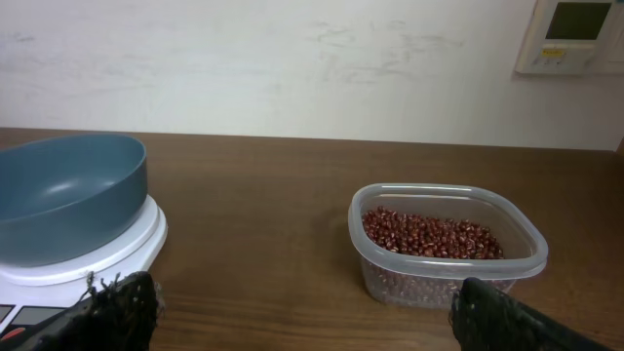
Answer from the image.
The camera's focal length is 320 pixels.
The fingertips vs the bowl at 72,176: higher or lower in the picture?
The fingertips are lower in the picture.
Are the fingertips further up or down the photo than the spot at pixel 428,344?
The fingertips are further up in the photo.
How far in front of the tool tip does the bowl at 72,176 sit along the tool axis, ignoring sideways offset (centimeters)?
Projected onto the approach axis, the distance from the fingertips to the bowl at 72,176 comes to 25.5 centimeters.
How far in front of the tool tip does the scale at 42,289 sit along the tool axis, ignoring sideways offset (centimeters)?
Projected onto the approach axis, the distance from the fingertips to the scale at 42,289 comes to 13.2 centimeters.
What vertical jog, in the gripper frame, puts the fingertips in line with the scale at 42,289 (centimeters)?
The up/down move of the end effector in its own frame that lines it up with the scale at 42,289 is 13.1 centimeters down.
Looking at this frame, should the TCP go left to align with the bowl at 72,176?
yes
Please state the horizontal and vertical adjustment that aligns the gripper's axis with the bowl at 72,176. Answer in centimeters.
To line the gripper up with the bowl at 72,176 in its own frame, it should move 27.5 centimeters left and 8.1 centimeters down.
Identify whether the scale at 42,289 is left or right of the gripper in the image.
To grasp the scale at 42,289, the jaws have to slide left.
